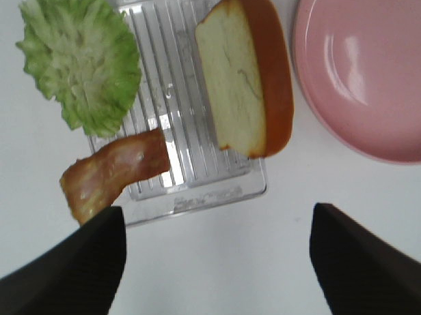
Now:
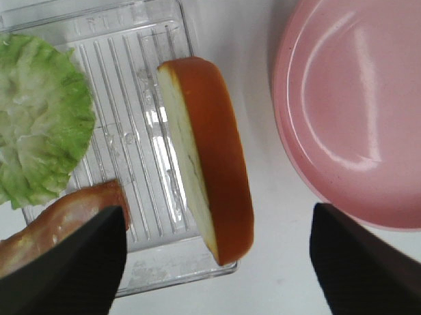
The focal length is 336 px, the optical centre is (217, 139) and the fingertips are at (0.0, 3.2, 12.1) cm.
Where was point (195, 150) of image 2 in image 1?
[252, 55]
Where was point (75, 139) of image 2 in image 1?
[125, 91]
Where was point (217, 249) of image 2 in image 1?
[265, 137]
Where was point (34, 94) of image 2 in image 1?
[95, 47]
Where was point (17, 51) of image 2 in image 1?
[85, 7]
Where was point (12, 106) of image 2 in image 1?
[80, 55]
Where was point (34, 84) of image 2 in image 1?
[95, 39]
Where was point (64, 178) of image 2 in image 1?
[118, 122]
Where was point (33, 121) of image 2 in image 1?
[94, 70]
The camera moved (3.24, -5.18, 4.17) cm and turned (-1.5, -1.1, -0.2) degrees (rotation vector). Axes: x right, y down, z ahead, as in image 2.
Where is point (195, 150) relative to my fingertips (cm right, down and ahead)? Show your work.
Same point in image 1: (252, 55)
Lens distortion: small
Corrected for the turn = (252, 55) rotated by (1.5, 1.1, 0.2) degrees = (259, 46)
Disparity in y = 46 - 150 = -104 px
Pixels from centre = 46 - 139 = -93 px
Depth = (focal length * move down - pixels from centre * move ahead) / disparity = (336 * (-5.18) - (-93) * 4.17) / (-104) = (-1740.48 - (-387.81)) / (-104) = -1352.67 / (-104) = 13.0 cm
Right of the camera = (x - centre x) * depth / focal length = (195 - 217) * 13.0 / 336 = -0.9 cm
Down from the camera = (y - centre y) * depth / focal length = (150 - 139) * 13.0 / 336 = 0.4 cm
Offset = (right, down, depth) - fingertips = (-0.9, 0.4, 13.0) - (0.0, 3.2, 12.1) = (-0.9, -2.8, 0.9) cm
Is that point where the fingertips would close? no
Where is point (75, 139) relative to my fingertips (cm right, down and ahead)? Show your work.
Same point in image 1: (125, 91)
Lens distortion: small
Corrected for the turn = (125, 91) rotated by (1.5, 1.1, 0.2) degrees = (132, 82)
Disparity in x = 132 - 75 = 57 px
Pixels from centre = 132 - 217 = -85 px
Depth = (focal length * move right - pixels from centre * move ahead) / disparity = (336 * 3.24 - (-85) * 4.17) / 57 = (1088.64 - (-354.45)) / 57 = 1443.09 / 57 = 25.3 cm
Right of the camera = (x - centre x) * depth / focal length = (75 - 217) * 25.3 / 336 = -10.7 cm
Down from the camera = (y - centre y) * depth / focal length = (139 - 139) * 25.3 / 336 = 0.0 cm
Offset = (right, down, depth) - fingertips = (-10.7, 0.0, 25.3) - (0.0, 3.2, 12.1) = (-10.7, -3.2, 13.2) cm
Is that point where the fingertips would close? no
